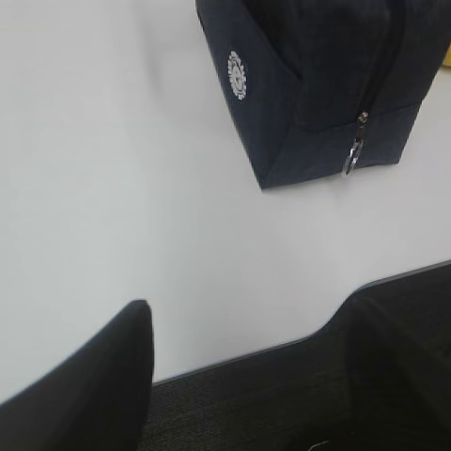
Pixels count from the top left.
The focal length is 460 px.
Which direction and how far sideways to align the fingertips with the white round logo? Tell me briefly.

Something like 0.3 inches to the left.

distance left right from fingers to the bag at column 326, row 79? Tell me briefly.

1.7 inches to the right, roughly.

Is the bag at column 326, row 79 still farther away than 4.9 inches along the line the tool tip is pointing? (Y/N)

Y

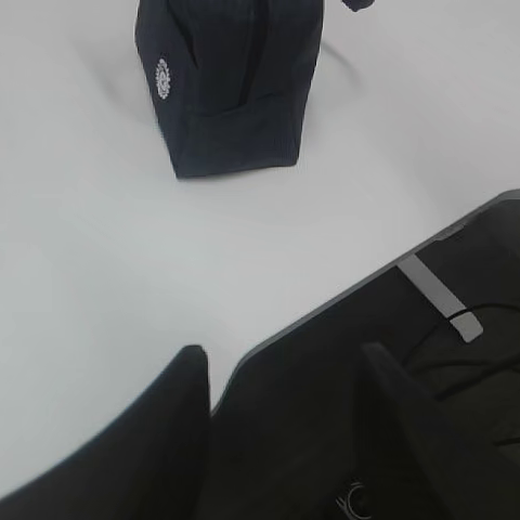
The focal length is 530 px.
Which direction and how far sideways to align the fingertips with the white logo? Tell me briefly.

Something like 4.0 inches to the left.

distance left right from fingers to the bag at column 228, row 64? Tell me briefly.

1.5 inches to the left, roughly.

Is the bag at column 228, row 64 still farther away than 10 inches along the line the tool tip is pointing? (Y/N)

Y

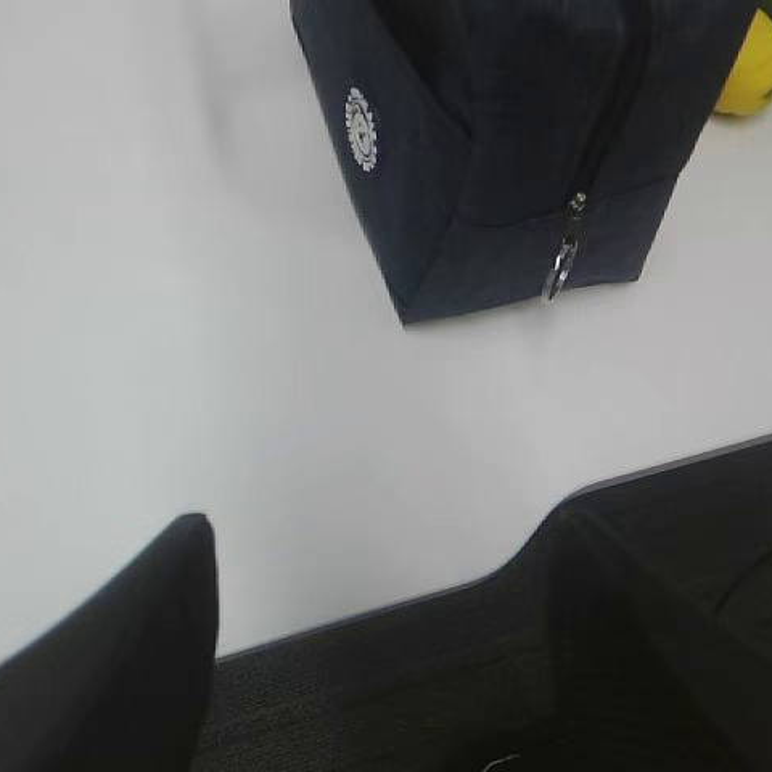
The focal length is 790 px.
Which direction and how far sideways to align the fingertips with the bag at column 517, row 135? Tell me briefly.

Something like 1.7 inches to the right.

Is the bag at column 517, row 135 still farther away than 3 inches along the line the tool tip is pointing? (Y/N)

Y

